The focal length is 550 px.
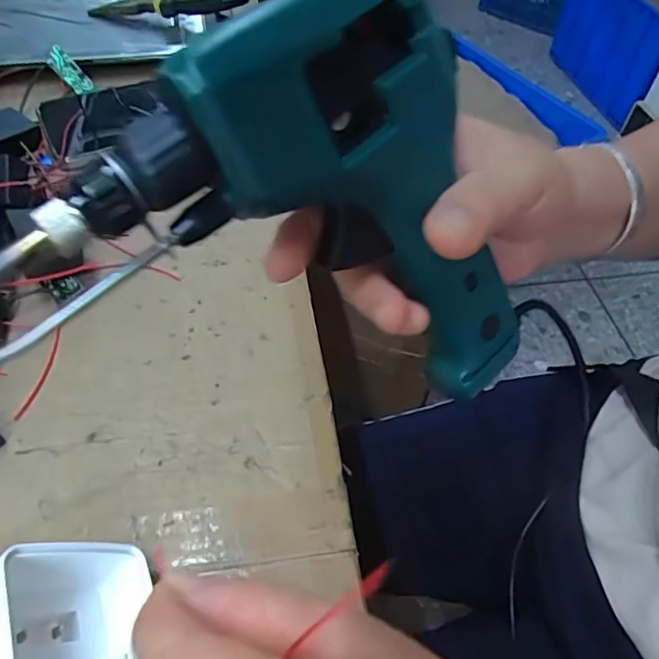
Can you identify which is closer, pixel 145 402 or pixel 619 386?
pixel 145 402

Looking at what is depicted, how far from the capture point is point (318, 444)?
0.255 meters

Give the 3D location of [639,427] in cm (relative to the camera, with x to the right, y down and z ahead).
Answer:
(18.8, 6.0, 34.2)

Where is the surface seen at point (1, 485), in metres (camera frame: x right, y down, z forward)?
(-0.142, 0.067, 0.238)

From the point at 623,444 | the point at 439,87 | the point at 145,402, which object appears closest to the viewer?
the point at 439,87

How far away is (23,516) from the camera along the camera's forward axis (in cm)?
23.0

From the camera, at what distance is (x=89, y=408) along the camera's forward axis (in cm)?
26.2

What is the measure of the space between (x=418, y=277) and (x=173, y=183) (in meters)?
0.101

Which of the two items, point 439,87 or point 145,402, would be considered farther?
point 145,402

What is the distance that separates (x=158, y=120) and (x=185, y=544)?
165 millimetres

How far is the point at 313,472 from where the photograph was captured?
0.807 ft

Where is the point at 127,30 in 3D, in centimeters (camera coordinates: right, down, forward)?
(-19.4, -28.7, 52.1)

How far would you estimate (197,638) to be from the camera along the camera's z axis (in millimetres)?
133

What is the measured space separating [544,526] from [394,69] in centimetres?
33.1

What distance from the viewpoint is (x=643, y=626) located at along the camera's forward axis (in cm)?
29.1

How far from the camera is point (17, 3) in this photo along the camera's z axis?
0.544 meters

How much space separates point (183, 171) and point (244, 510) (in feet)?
0.488

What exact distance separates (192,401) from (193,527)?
62 millimetres

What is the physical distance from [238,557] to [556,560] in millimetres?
249

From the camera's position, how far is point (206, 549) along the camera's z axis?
22.4cm

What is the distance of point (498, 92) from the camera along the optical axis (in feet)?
4.525

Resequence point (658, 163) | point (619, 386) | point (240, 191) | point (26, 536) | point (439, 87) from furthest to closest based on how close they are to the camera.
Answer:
point (619, 386) → point (658, 163) → point (26, 536) → point (439, 87) → point (240, 191)

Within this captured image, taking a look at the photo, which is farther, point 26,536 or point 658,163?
point 658,163
